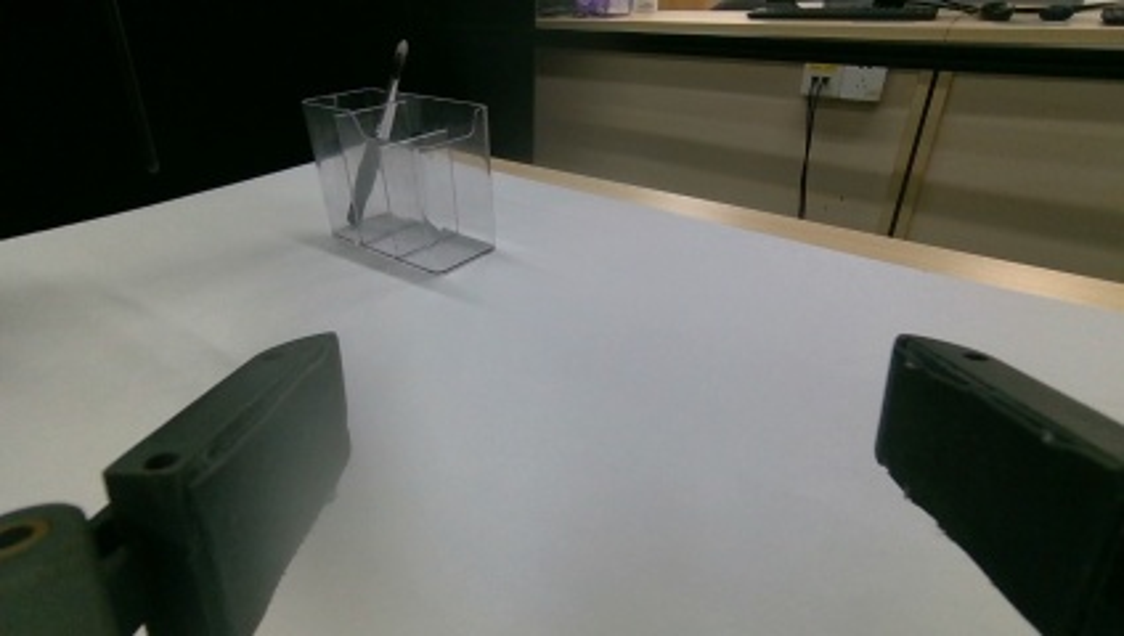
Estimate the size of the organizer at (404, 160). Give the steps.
Physical span: about 11.8 cm
Edge pixels: (394, 102), (405, 261)
Span in the image = sqrt((405 - 394)^2 + (261 - 102)^2) = 159 px
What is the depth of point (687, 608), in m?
0.182
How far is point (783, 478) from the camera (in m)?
0.228
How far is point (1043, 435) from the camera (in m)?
0.064
